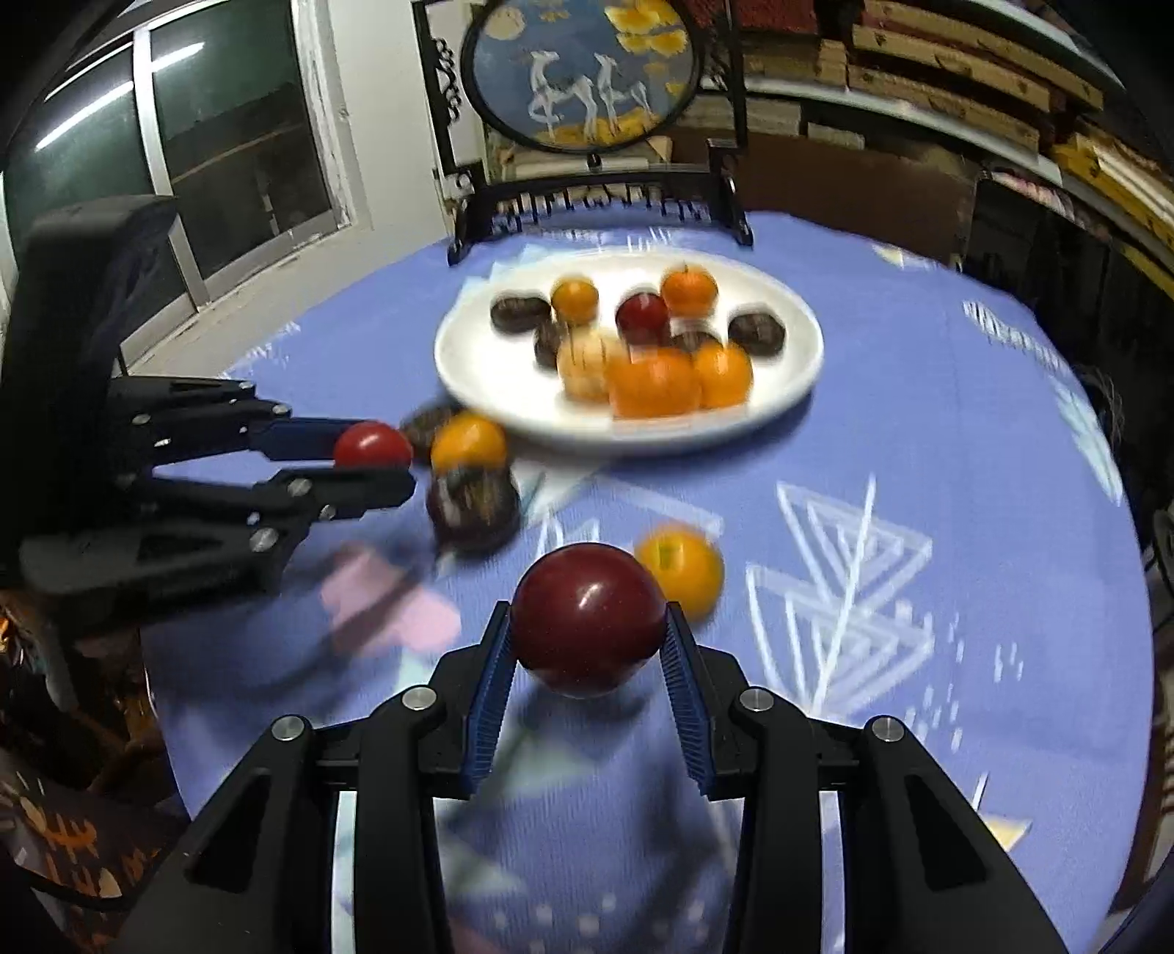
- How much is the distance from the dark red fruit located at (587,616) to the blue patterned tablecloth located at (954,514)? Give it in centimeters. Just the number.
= 21.1
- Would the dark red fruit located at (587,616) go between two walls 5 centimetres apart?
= Yes
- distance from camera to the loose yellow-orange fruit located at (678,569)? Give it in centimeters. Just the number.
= 14.9
